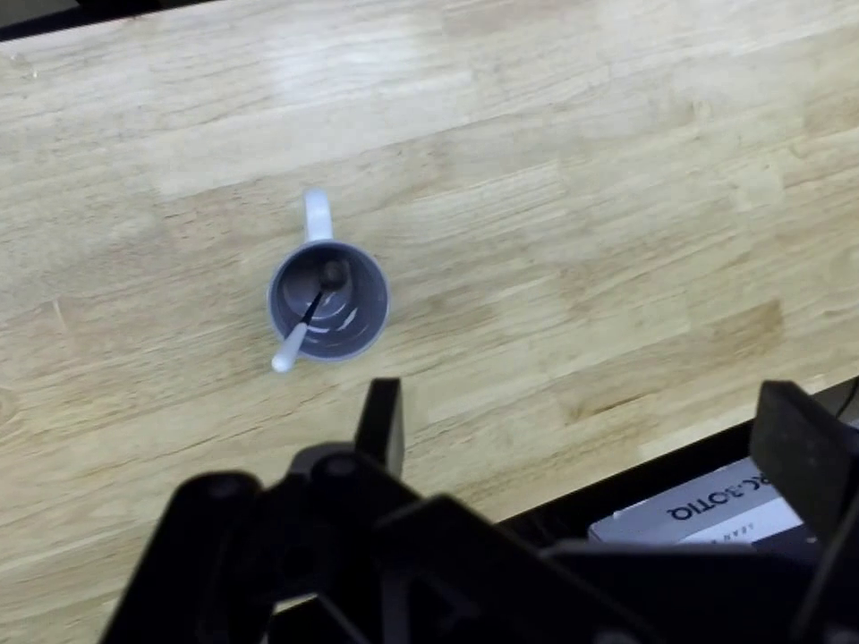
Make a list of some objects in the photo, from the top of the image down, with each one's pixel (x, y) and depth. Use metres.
- spoon with white handle: [332, 275]; 0.548 m
- gray mug: [349, 318]; 0.542 m

